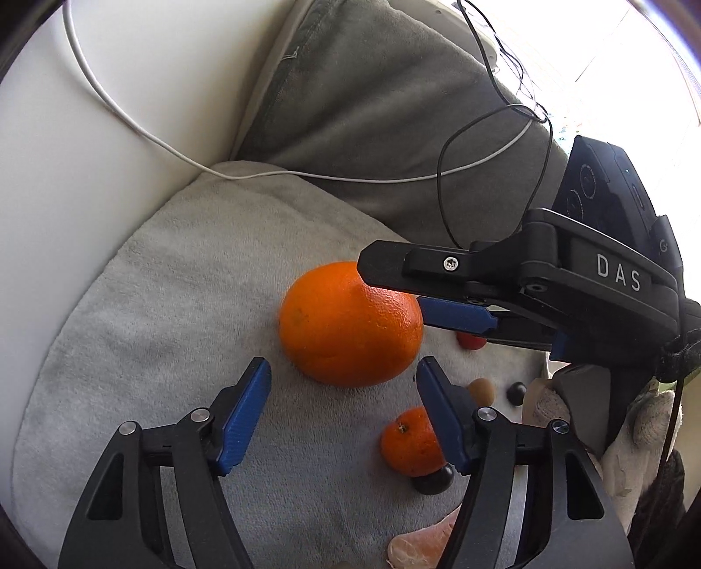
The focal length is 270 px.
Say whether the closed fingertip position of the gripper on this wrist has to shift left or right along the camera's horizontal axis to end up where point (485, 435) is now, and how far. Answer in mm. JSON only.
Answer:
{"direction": "right", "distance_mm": 42}

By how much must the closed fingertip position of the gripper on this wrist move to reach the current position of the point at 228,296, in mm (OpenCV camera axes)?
(-64, -32, 8)

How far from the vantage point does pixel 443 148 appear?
0.20m

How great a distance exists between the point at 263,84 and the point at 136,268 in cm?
18.0

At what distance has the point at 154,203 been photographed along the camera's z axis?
0.14 metres

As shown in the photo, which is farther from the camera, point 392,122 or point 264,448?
point 392,122

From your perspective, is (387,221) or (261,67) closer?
(261,67)

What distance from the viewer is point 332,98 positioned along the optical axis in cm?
18.7

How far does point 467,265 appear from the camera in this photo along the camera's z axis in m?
0.08

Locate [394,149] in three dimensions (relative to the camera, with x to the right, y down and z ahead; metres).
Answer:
(0.046, -0.130, 0.221)

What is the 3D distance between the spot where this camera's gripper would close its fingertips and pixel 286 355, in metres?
0.03

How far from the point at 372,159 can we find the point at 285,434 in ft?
0.76

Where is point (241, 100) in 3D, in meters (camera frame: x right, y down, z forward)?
(-0.091, -0.166, 0.179)

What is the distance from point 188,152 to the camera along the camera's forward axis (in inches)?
5.96

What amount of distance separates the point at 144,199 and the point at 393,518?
23.6 cm

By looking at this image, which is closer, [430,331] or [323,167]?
[430,331]

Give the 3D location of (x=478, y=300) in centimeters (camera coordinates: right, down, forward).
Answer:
(4.2, 0.3, 7.7)

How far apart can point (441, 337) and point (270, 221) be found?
161 millimetres

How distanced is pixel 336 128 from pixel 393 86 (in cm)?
6.5

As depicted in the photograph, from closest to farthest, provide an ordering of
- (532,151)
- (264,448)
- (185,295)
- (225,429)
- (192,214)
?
1. (225,429)
2. (264,448)
3. (185,295)
4. (192,214)
5. (532,151)

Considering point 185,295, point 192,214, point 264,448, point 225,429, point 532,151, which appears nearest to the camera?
point 225,429

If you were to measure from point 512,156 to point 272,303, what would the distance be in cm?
25.0

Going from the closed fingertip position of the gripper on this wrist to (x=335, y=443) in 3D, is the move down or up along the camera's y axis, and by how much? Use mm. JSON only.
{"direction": "down", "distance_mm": 42}

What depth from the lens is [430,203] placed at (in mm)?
258

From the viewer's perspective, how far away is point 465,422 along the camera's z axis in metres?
0.07

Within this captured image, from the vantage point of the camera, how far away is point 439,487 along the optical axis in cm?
11.4

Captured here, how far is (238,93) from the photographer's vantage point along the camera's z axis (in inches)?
6.58
